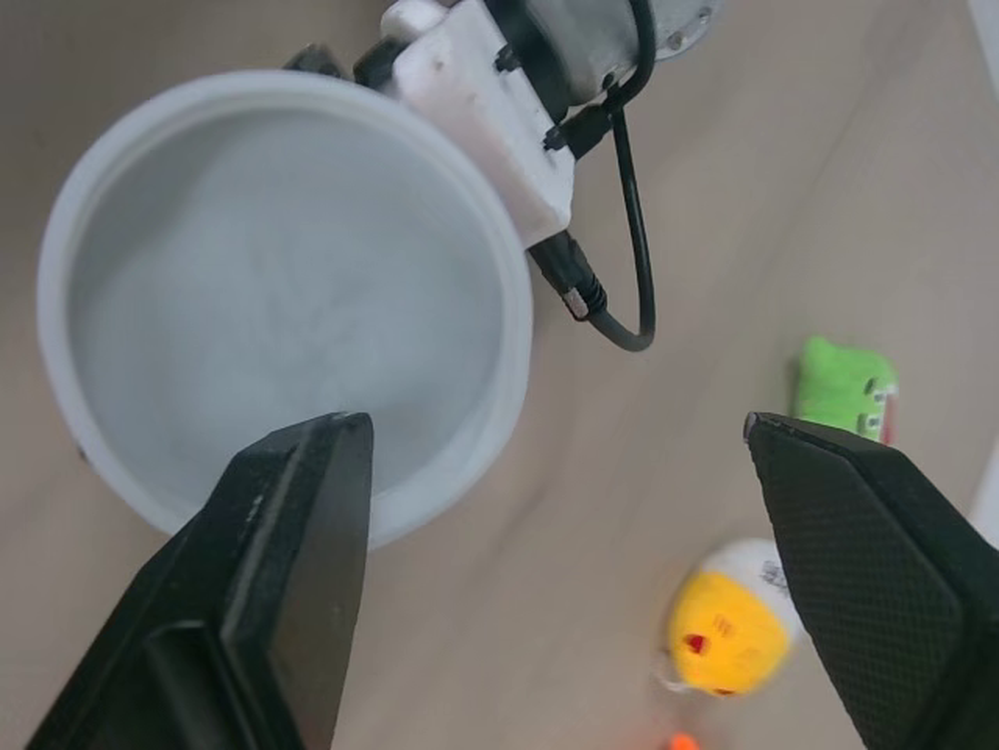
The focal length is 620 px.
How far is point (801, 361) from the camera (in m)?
0.379
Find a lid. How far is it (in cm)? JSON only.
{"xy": [281, 297], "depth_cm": 10.0}
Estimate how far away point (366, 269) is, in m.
0.102
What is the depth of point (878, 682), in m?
0.068
